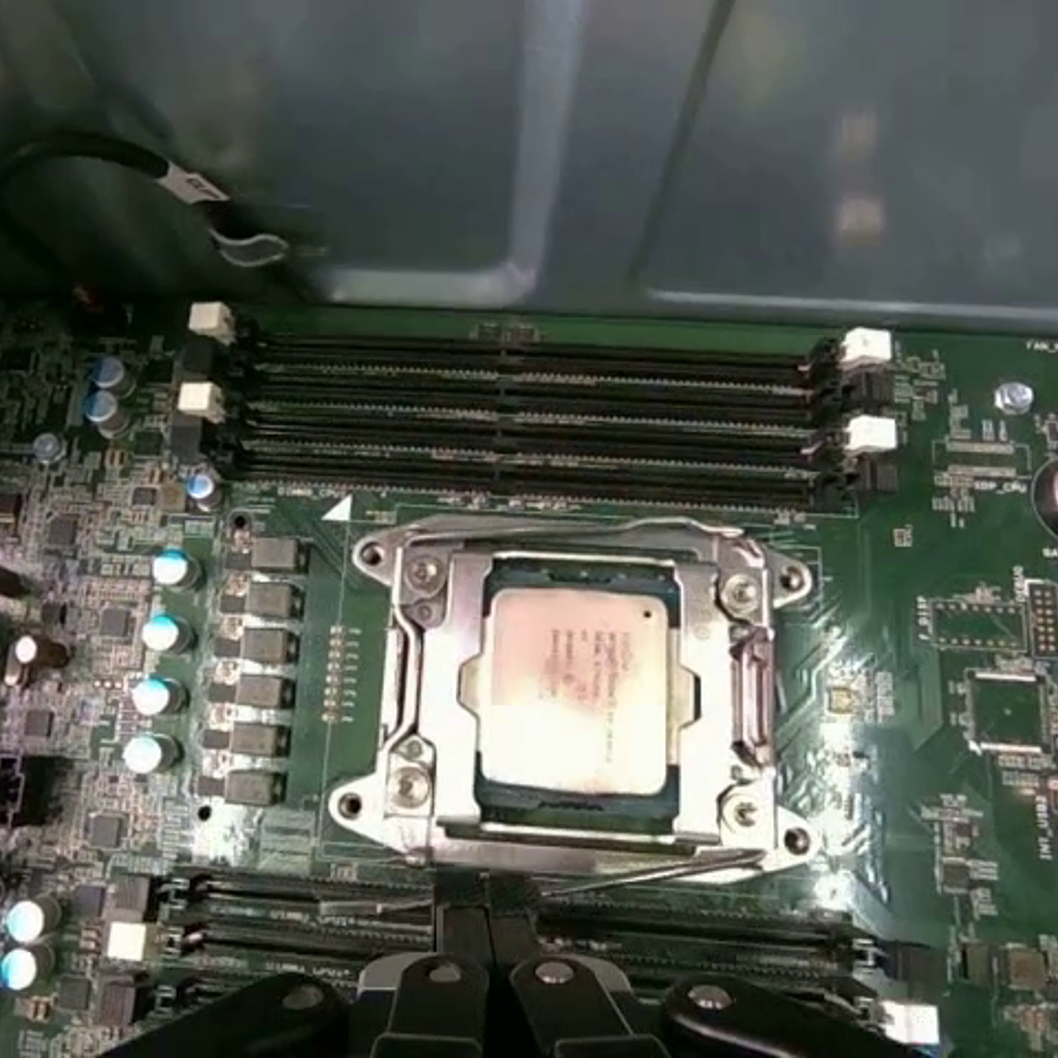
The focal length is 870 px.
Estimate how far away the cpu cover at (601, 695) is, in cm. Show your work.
Physical span ≈ 8.3 cm
Endpoints: (383, 684), (775, 704)
Span in pixels = √((775 − 383)² + (704 − 684)²) = 393 px
Depth = focal length × physical span ÷ span in pixels = 870 × 8.3 ÷ 393 = 18.4 cm
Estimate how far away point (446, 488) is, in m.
0.203
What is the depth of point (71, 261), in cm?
20.3
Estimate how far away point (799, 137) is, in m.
0.151
